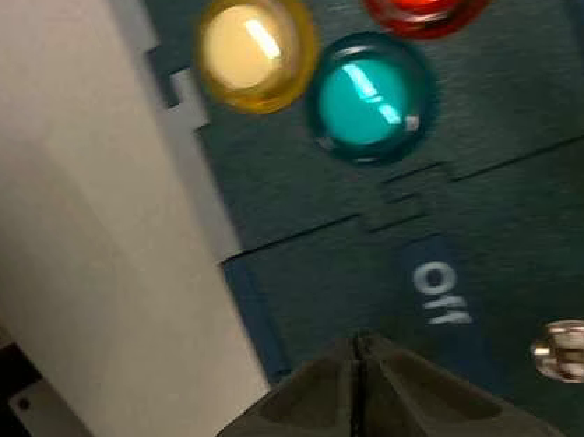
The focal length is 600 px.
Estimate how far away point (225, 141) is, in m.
0.164
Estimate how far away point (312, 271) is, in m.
0.166
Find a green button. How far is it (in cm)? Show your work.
Pixel: (362, 91)
Edges: (320, 103), (407, 103)
Span in the image = 407 - 320 = 87 px
True span: about 2.1 cm
Distance = focal length * true span / span in the image = 600 * 2.1 / 87 = 14.5 cm
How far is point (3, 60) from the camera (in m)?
0.287
